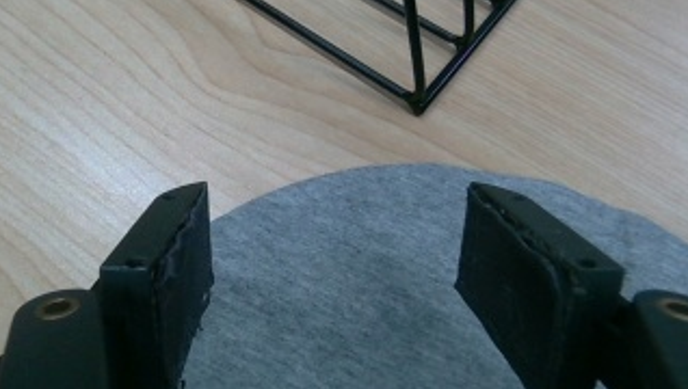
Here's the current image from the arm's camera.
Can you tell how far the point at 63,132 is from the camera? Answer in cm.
approximately 13.7 centimeters
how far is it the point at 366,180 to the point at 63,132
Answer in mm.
approximately 94 millimeters
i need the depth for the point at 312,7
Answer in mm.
approximately 175 millimeters
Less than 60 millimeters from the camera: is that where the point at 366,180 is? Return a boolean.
false
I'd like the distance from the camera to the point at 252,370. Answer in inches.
approximately 4.5 inches
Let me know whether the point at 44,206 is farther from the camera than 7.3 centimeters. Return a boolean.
true
